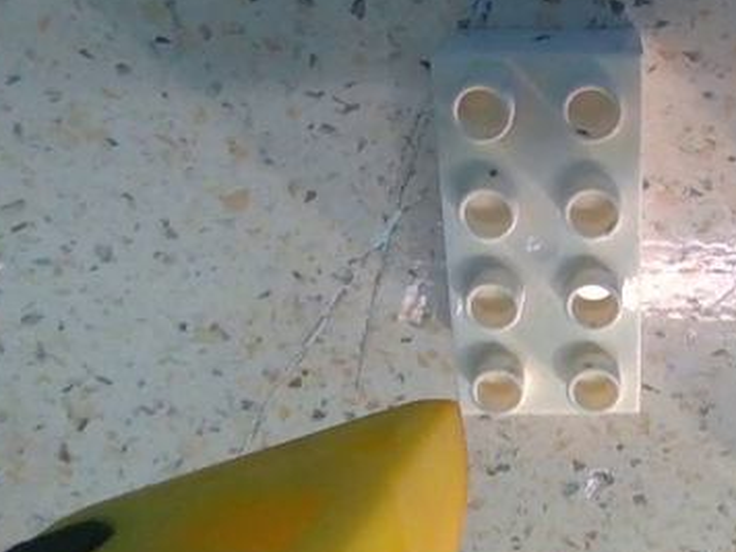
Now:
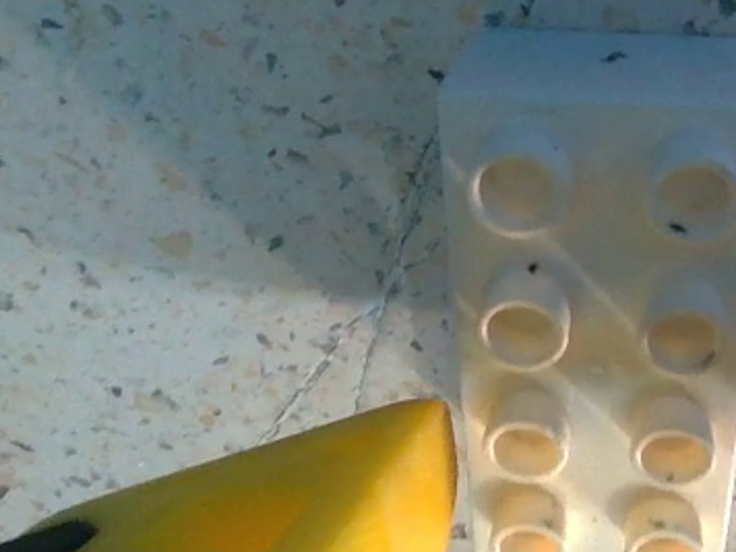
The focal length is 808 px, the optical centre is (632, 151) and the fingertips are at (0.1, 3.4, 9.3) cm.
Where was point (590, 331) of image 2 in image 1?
[532, 216]
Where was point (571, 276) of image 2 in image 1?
[518, 177]
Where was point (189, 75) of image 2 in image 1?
[255, 72]
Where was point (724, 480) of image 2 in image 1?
[633, 333]
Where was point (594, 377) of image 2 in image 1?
[536, 252]
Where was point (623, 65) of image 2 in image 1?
[547, 41]
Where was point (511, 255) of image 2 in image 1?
[479, 163]
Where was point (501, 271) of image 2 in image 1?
[472, 177]
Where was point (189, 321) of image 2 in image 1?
[242, 263]
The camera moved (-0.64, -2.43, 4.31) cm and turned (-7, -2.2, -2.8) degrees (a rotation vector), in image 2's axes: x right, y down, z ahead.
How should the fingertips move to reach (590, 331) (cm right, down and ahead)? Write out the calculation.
In image 1: (532, 216)
Lens distortion: small
With the camera's turn undone = (532, 216) rotated by (7, 2.2, 2.8) degrees = (563, 113)
Disparity in y = 113 - 331 = -218 px
Pixels from centre = 113 - 151 = -38 px
Depth = (focal length * move down - pixels from centre * move ahead) / disparity = (808 * (-2.43) - (-38) * 4.31) / (-218) = (-1963.44 - (-163.78)) / (-218) = -1799.66 / (-218) = 8.3 cm
Right of the camera = (x - centre x) * depth / focal length = (590 - 632) * 8.3 / 808 = -0.4 cm
Down from the camera = (y - centre y) * depth / focal length = (331 - 151) * 8.3 / 808 = 1.8 cm
From the fingertips = (right, down, depth) - fingertips = (-0.4, 1.8, 8.3) - (0.1, 3.4, 9.3) = (-0.5, -1.6, -1.0) cm
If I closed now, would that point be between the fingertips? no
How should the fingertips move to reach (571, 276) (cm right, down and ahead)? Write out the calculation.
In image 1: (518, 177)
Lens distortion: small
With the camera's turn undone = (518, 177) rotated by (7, 2.2, 2.8) degrees = (550, 73)
Disparity in y = 73 - 276 = -203 px
Pixels from centre = 73 - 151 = -78 px
Depth = (focal length * move down - pixels from centre * move ahead) / disparity = (808 * (-2.43) - (-78) * 4.31) / (-203) = (-1963.44 - (-336.18)) / (-203) = -1627.26 / (-203) = 8.0 cm
Right of the camera = (x - centre x) * depth / focal length = (571 - 632) * 8.0 / 808 = -0.6 cm
Down from the camera = (y - centre y) * depth / focal length = (276 - 151) * 8.0 / 808 = 1.2 cm
From the fingertips = (right, down, depth) - fingertips = (-0.6, 1.2, 8.0) - (0.1, 3.4, 9.3) = (-0.7, -2.2, -1.3) cm
If I closed now, would that point be between the fingertips? no
